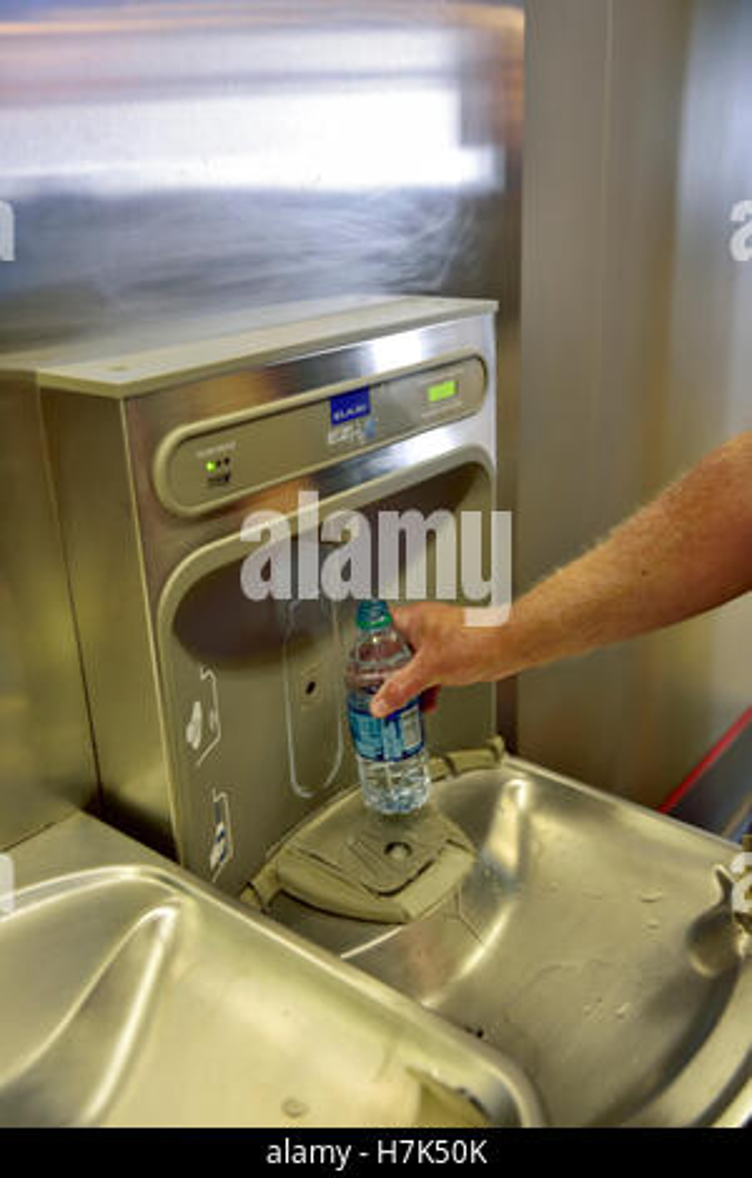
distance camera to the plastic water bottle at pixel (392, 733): 1.264 meters.
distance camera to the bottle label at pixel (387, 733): 1.263 meters.
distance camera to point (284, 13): 1.235 meters.
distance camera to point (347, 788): 1.362 meters.
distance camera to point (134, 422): 1.009 meters.
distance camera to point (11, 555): 1.087 meters.
